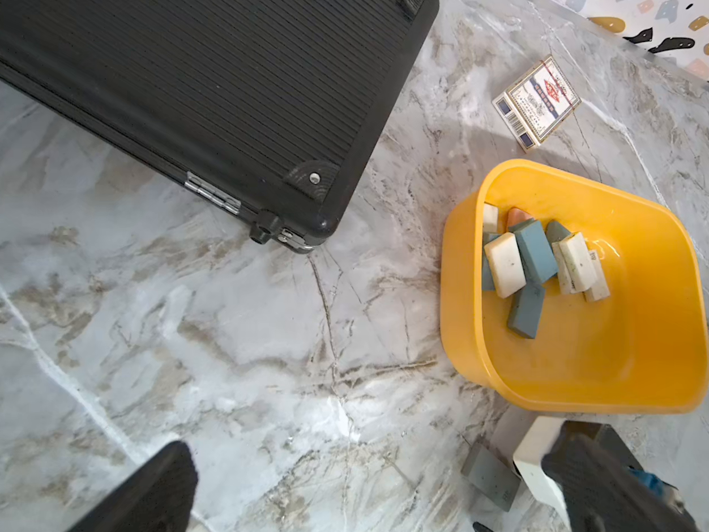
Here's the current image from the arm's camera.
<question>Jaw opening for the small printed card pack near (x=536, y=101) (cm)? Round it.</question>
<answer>6 centimetres</answer>
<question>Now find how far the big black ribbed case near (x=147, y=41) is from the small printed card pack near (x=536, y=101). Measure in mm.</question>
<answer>They're about 321 millimetres apart.</answer>
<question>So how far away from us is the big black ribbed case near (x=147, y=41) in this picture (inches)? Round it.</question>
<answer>It's 8 inches away.</answer>
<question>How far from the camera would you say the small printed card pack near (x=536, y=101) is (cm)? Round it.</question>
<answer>It's roughly 37 centimetres from the lens.</answer>
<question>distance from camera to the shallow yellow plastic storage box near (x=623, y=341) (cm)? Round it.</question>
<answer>I'd say 37 centimetres.</answer>
